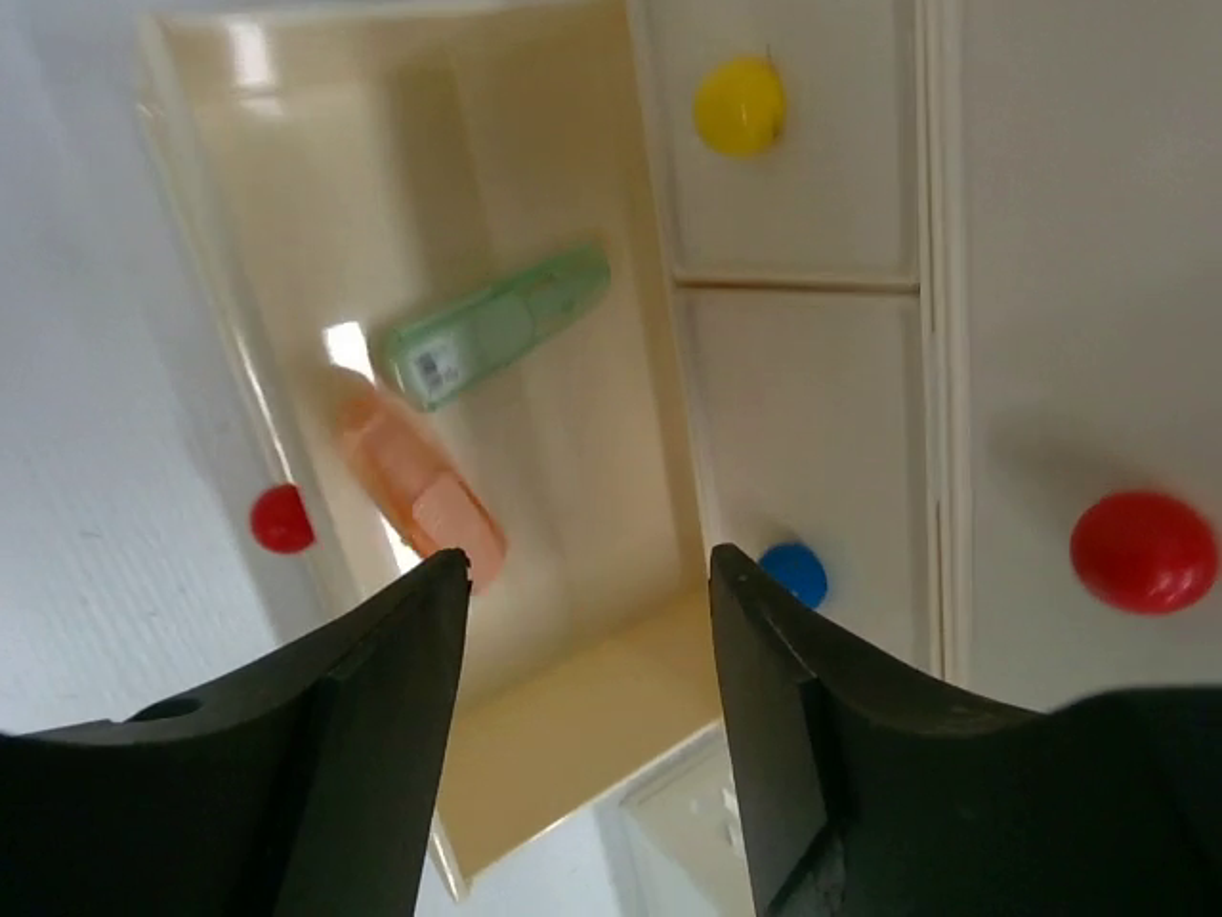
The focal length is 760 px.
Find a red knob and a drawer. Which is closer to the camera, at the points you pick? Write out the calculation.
Red knob: pixel (1142, 549), depth ≈ 11.4 cm
Drawer: pixel (821, 209), depth ≈ 15.3 cm
Compare the depths: 11.4 < 15.3
Answer: red knob
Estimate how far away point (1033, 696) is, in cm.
14.9
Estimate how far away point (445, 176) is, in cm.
24.3
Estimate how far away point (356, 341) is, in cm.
23.9
